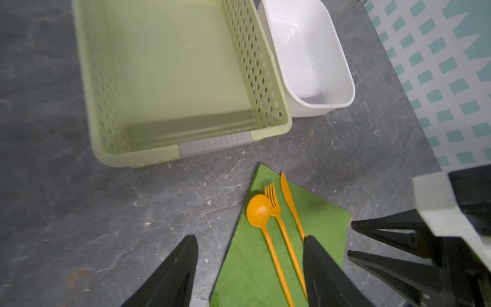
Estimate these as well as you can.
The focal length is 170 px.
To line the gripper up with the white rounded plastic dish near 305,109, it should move 3.9 inches right and 0.5 inches up.
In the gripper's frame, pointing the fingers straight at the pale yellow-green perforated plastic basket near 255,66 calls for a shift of 0.6 inches right and 2.9 inches up.
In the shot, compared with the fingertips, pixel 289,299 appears lower.
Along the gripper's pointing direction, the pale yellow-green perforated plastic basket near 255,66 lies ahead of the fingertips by 9.4 inches.
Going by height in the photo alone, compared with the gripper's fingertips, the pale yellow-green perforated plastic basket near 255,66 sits higher.
